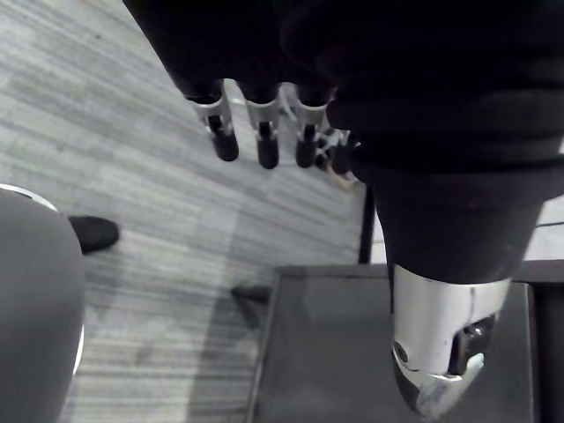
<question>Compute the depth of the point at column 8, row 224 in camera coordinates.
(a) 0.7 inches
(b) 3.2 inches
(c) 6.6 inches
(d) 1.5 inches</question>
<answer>(c)</answer>
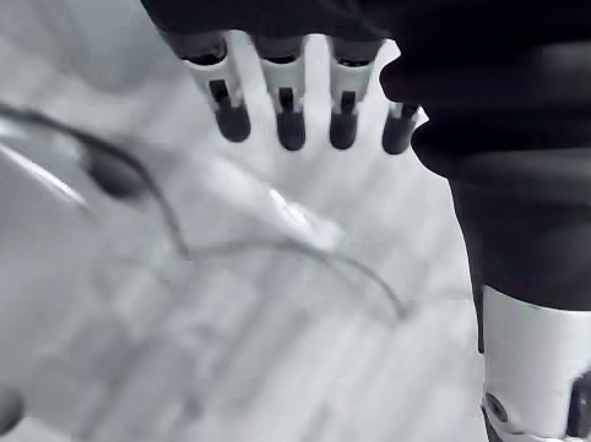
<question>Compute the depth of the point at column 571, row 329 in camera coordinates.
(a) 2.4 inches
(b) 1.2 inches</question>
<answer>(a)</answer>
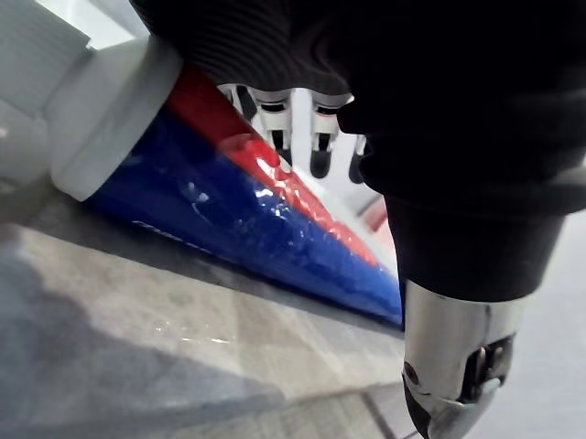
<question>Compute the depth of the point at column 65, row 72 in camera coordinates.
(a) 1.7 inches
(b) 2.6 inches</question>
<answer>(b)</answer>
